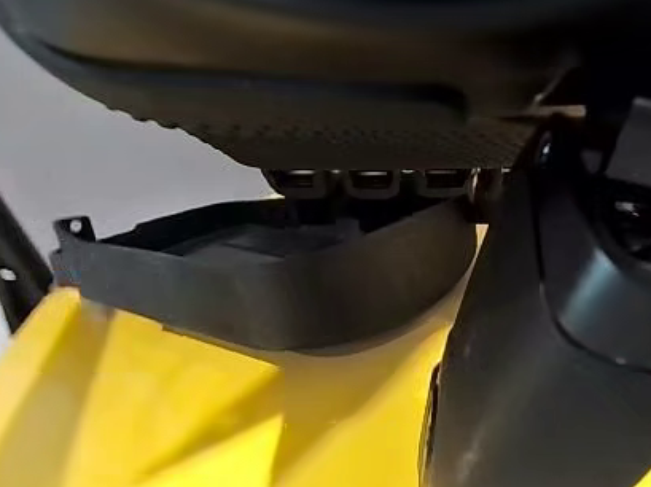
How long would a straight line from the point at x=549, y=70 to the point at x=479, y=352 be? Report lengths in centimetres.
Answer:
3.7 cm
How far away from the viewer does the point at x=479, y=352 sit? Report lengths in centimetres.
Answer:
6.4 cm
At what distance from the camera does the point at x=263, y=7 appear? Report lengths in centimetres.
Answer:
5.0 cm
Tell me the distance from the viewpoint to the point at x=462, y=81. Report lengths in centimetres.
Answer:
5.4 cm
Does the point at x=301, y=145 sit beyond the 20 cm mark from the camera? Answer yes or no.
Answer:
no
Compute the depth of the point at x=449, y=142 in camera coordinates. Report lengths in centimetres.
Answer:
7.4 cm
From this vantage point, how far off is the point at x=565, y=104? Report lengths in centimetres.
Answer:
5.6 cm
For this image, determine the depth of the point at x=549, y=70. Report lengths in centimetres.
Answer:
5.1 cm
